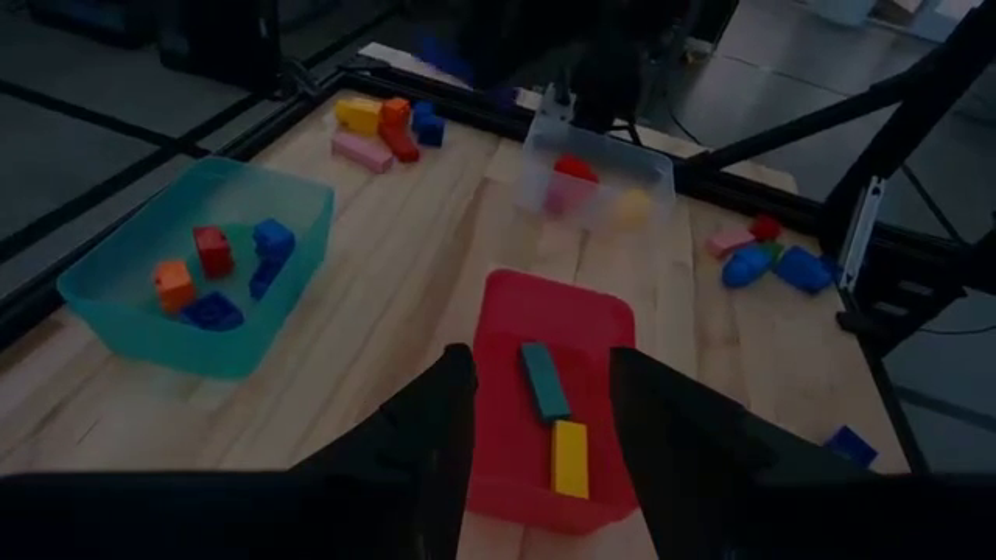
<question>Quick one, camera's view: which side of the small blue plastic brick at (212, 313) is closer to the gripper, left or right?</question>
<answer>right</answer>
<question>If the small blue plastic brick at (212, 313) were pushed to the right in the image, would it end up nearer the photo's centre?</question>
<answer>yes</answer>
